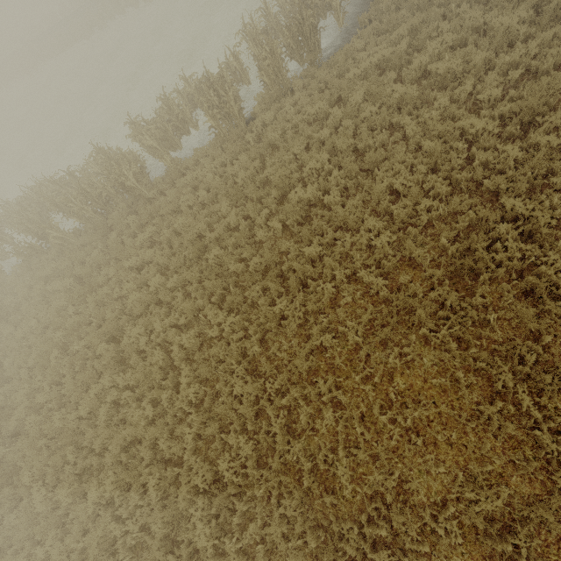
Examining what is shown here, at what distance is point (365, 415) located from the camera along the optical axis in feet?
20.3

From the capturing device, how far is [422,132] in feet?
25.8

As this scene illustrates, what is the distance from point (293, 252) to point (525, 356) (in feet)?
18.9

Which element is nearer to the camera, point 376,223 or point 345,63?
point 376,223

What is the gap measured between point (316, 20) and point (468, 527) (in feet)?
59.9

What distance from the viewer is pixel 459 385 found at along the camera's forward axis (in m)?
5.74

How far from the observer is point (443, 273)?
6473 mm

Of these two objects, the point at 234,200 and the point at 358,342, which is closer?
the point at 358,342

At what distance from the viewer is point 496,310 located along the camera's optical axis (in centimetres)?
598

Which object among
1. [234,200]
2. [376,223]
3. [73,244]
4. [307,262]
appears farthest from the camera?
[73,244]

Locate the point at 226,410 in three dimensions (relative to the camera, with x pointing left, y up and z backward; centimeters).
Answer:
(138, -334, -720)

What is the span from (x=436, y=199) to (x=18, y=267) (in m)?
18.7

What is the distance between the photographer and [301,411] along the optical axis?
658cm

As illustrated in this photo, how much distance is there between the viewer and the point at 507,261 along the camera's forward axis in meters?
6.00

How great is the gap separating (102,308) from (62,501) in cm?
591

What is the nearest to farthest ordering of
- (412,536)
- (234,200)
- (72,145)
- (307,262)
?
(412,536) < (307,262) < (234,200) < (72,145)

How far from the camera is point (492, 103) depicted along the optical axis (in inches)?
304

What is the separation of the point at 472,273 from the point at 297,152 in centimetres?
687

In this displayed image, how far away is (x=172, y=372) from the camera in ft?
27.7

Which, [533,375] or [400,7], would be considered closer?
[533,375]

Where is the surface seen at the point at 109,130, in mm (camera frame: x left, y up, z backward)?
(11579, 10158, -18953)
